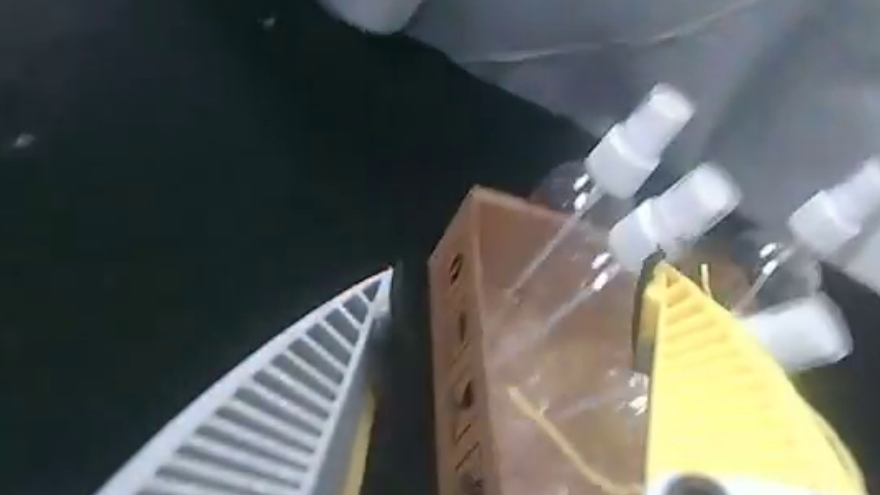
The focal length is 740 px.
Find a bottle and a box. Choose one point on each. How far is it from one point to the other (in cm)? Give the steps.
Bottle: at (621, 161), depth ≈ 27.4 cm
Box: at (538, 426), depth ≈ 31.9 cm
Difference across the image ≈ 11.7 cm
Depth difference = 31.9 - 27.4 = 4.5 cm
Total distance = √(difference across the image² + depth difference²) = √(11.7² + 4.5²) = 12.5 cm
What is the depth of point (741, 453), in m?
0.08
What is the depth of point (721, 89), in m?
0.49
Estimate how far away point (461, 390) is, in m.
0.28
